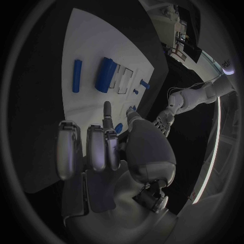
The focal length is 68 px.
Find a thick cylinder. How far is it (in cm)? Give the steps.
Position in the image: (105, 74)
Opposite edges: (99, 90), (110, 59)
Size in the image = sqrt((110 - 99)^2 + (90 - 59)^2) = 33 px
True size ≈ 6.0 cm
Distance from the camera = focal length * true size / size in the image = 68 * 6.0 / 33 = 12.4 cm
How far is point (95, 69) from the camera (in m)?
0.130
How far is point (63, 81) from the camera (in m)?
0.095
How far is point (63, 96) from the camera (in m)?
0.108
